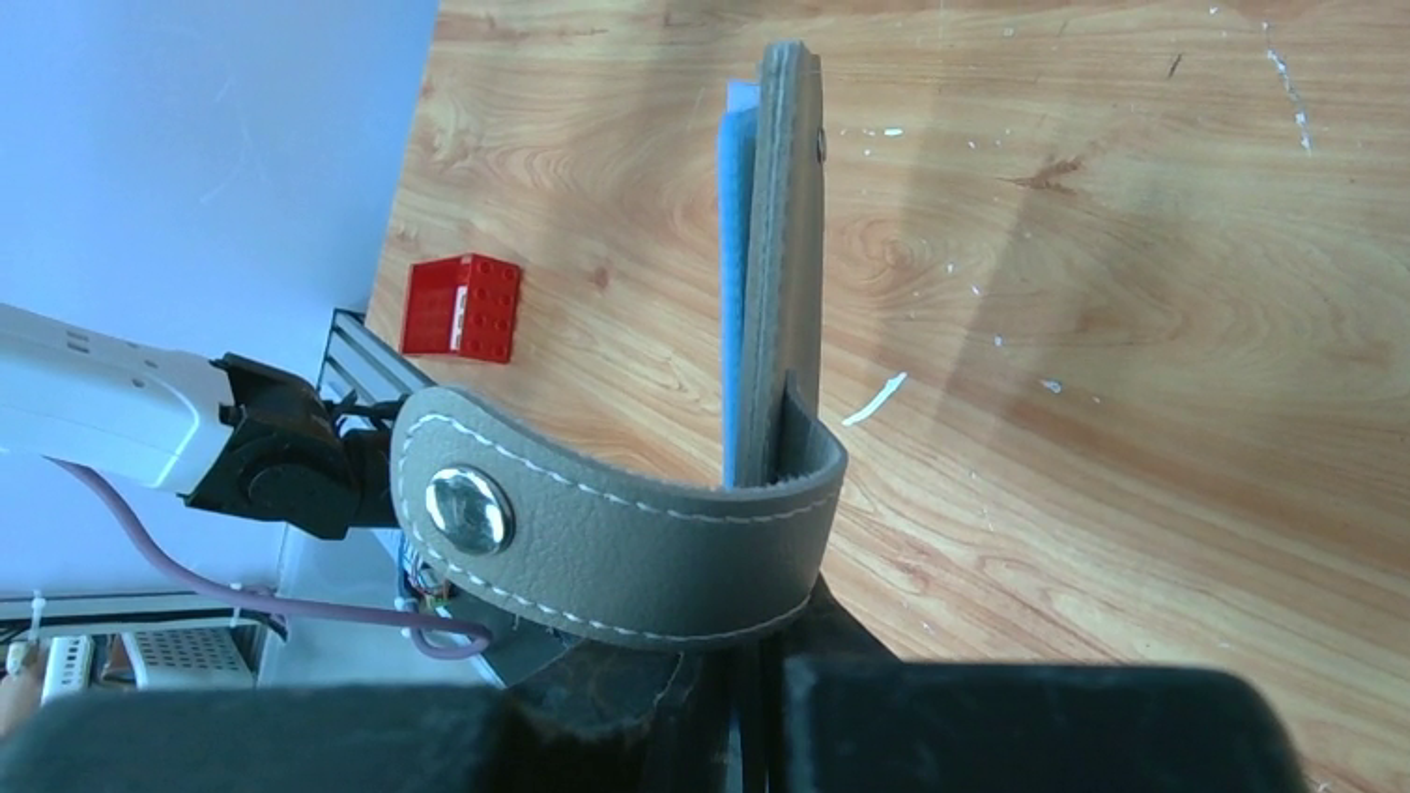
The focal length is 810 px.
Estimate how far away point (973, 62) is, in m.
0.292
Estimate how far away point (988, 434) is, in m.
0.274
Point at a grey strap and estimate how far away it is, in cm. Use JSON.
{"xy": [646, 562], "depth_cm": 7.7}
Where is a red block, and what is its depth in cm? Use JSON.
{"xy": [459, 318], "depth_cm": 49.2}
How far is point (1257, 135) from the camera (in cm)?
22.5
